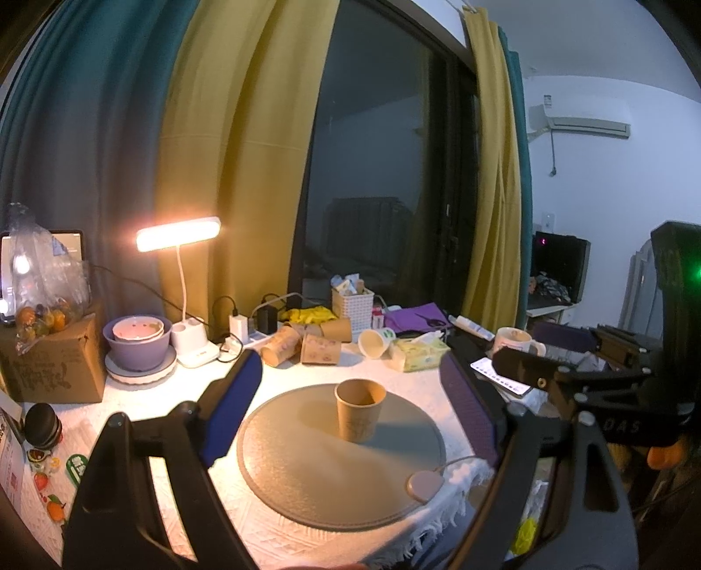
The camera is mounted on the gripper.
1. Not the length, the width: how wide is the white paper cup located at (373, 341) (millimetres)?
~69 millimetres
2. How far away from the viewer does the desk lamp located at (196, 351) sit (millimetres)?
~529 millimetres
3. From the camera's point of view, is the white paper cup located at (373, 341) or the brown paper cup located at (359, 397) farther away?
the white paper cup
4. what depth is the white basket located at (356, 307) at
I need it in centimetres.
~74.7 centimetres
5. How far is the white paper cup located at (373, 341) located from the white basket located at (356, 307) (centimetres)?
~14.6 centimetres
